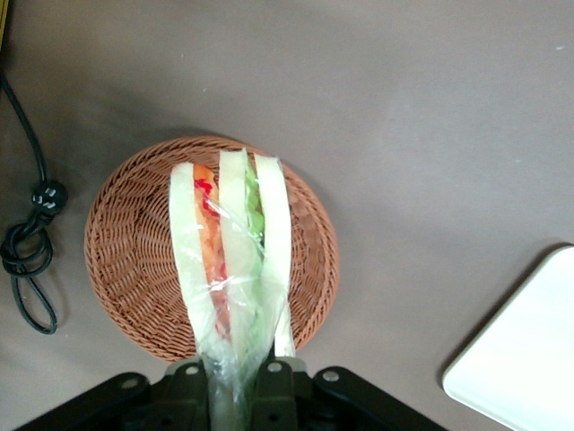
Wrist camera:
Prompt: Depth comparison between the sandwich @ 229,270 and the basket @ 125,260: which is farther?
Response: the basket

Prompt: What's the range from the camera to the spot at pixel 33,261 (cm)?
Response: ~45.8 cm

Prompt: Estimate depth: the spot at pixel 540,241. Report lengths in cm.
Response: ~43.1 cm

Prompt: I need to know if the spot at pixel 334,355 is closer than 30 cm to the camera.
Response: no

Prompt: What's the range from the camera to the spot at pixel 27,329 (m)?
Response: ~0.497 m

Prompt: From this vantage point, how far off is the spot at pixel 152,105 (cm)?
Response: ~40.1 cm

